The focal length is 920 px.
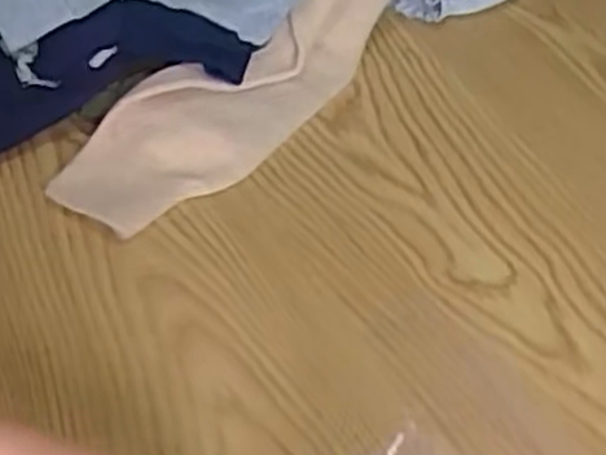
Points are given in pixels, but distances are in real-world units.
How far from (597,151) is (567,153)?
20 mm

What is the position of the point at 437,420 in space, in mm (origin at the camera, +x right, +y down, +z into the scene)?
(59, 87, 433)

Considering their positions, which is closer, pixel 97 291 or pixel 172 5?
pixel 97 291

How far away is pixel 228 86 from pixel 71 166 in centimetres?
11.6

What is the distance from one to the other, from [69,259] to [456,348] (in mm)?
205

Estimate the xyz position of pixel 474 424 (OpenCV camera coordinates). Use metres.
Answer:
(0.076, 0.088, 0.434)

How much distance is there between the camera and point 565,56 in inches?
26.72

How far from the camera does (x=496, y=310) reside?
0.49 meters

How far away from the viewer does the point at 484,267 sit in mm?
506

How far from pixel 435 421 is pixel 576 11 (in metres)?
0.42

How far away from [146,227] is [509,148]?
0.781 feet

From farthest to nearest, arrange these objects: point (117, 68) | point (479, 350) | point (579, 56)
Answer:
point (579, 56)
point (117, 68)
point (479, 350)

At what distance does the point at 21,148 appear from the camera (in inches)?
21.48

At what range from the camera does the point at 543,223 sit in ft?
1.77

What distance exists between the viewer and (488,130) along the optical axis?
1.990ft

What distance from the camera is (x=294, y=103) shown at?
594 mm

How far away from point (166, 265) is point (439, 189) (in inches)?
6.64

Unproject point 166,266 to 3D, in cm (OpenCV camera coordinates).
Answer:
(-7.3, 2.0, 48.6)

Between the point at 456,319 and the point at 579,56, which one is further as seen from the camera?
the point at 579,56

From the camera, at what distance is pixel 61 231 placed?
19.55 inches

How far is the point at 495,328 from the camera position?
0.48 meters

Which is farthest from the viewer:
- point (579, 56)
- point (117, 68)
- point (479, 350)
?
point (579, 56)

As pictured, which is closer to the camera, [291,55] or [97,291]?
[97,291]
